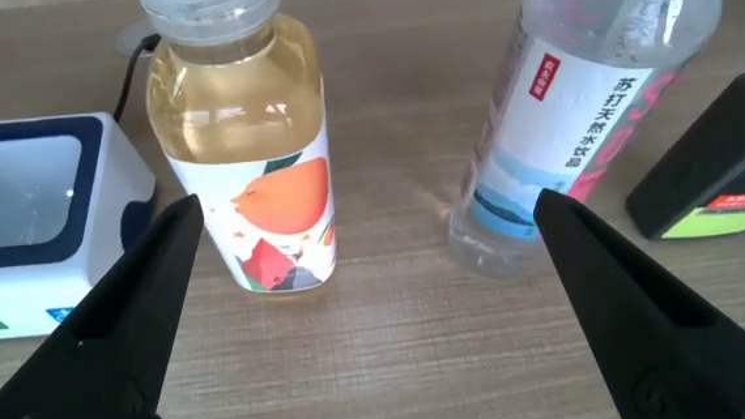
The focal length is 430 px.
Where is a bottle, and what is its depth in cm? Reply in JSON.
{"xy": [234, 92], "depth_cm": 14.2}
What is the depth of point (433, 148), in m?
0.309
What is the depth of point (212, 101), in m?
0.142
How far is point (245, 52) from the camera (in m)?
0.138
